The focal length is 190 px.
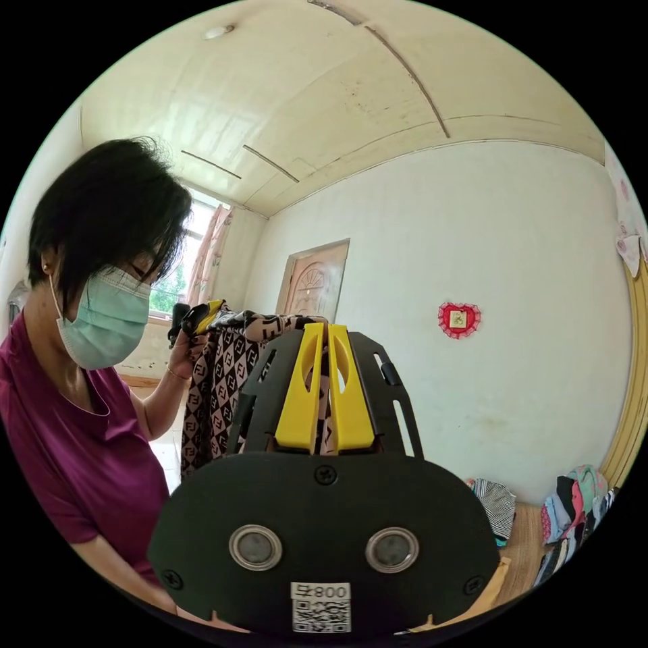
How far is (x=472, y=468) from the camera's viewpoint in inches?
32.63

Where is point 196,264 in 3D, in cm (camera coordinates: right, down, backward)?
(-231.7, -115.8, -276.8)

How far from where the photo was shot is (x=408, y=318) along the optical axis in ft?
4.400

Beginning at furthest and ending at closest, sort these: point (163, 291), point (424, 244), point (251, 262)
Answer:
point (251, 262) → point (163, 291) → point (424, 244)

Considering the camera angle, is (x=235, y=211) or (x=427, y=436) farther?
(x=235, y=211)

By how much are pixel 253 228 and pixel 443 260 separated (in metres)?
3.524

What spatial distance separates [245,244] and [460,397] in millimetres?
3966

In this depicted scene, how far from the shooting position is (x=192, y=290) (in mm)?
2734

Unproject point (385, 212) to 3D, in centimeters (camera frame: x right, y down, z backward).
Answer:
(54.2, -112.0, -157.2)

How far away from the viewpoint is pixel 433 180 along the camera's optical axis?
1.237m

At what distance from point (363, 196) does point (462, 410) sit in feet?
7.159

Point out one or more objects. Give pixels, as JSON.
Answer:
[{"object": "person", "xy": [80, 418]}, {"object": "shirt", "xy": [219, 385]}]

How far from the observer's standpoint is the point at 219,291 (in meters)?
3.136

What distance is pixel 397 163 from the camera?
150.5 cm

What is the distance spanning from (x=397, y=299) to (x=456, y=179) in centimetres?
120.4

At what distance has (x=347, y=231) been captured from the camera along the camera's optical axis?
1886 mm

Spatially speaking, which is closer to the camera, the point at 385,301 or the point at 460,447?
the point at 460,447

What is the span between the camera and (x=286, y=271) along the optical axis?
104.78 inches
